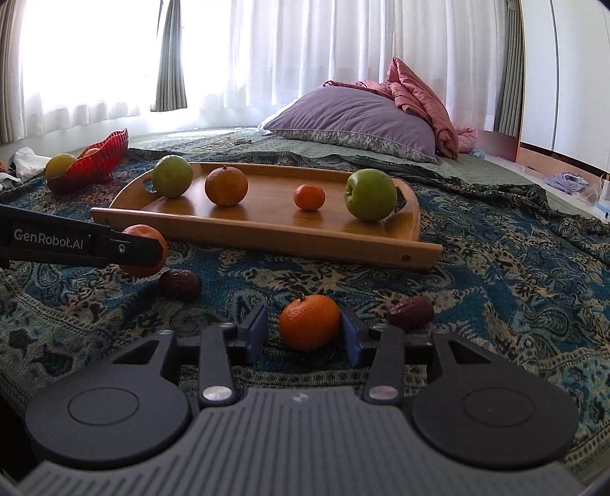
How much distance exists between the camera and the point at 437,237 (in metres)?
0.281

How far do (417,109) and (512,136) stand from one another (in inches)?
36.65

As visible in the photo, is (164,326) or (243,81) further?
(243,81)

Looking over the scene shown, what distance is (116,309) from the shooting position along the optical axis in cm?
15.8

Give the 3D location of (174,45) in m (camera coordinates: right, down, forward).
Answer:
(-0.814, -1.263, 1.355)

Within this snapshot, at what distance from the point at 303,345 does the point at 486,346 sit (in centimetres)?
10.6

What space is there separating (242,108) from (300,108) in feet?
2.638

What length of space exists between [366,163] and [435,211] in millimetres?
245

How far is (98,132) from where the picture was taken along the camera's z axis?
46.69 inches

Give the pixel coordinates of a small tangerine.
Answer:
[309, 321]

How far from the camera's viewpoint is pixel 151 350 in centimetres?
7.6

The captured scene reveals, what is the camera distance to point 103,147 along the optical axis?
1.361 ft

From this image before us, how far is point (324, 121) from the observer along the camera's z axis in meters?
0.991

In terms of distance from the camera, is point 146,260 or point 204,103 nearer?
point 146,260

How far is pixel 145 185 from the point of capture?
347 millimetres

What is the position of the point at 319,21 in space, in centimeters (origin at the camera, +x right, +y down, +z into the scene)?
(10.3, -133.4, 132.7)

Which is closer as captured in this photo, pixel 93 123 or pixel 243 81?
pixel 93 123

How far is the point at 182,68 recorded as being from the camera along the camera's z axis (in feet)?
4.847

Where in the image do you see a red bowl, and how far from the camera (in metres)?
(100, 160), 0.422 metres
